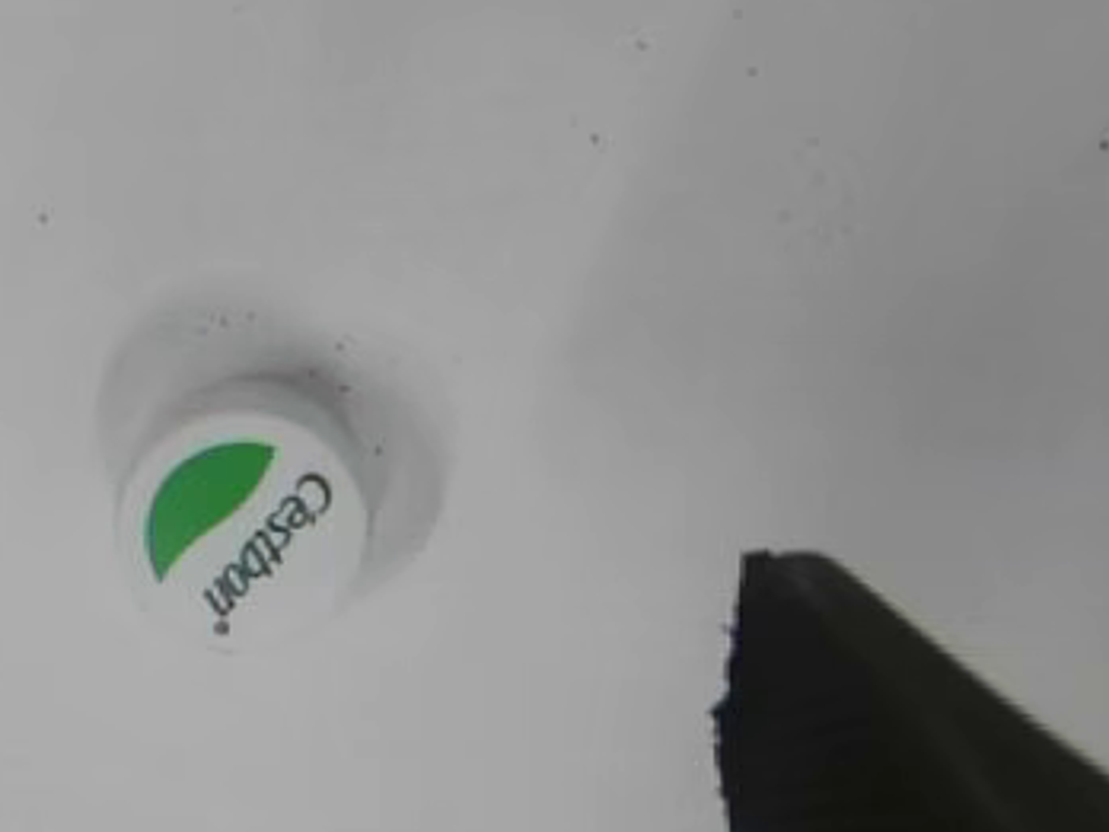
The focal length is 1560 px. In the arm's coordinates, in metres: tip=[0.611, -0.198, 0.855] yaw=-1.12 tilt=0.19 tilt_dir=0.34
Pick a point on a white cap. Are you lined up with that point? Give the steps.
White cap: at (243, 505)
Spot straight below the gripper: (330, 434)
Error right in the image ≈ -0.011 m
Error up in the image ≈ -0.008 m
Image right, in the arm's axes = (cos(yaw), sin(yaw)) = (cos(-1.12), sin(-1.12)) = (0.436, -0.900)
Image up, in the arm's axes = (-sin(yaw), cos(yaw)) = (0.900, 0.436)
Move = error right · image right + error up · image up = -0.011 · (0.436, -0.900) + (-0.008) · (0.900, 0.436) = (-0.012, 0.006) m
Target = tip + move = (0.611, -0.198) + (-0.012, 0.006) = (0.599, -0.192) m
Length of the move = √((-0.012)² + 0.006²) = 0.013 m
Lined up (within 0.02 m)? 0.013 < 0.02, so yes
